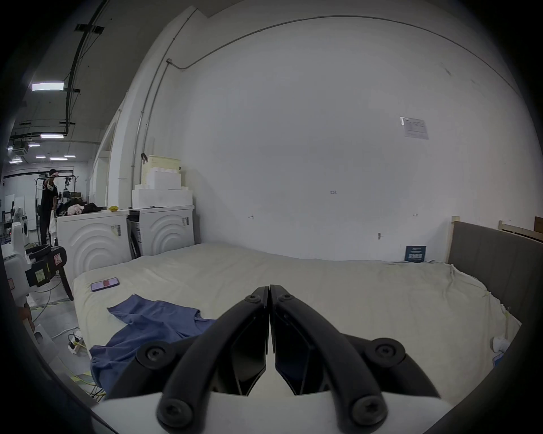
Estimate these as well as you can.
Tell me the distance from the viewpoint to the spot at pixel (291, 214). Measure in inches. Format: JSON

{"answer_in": 46.5}

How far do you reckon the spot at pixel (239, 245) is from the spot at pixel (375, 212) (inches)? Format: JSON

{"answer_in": 44.3}

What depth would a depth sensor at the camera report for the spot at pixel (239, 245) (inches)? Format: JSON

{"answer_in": 54.7}

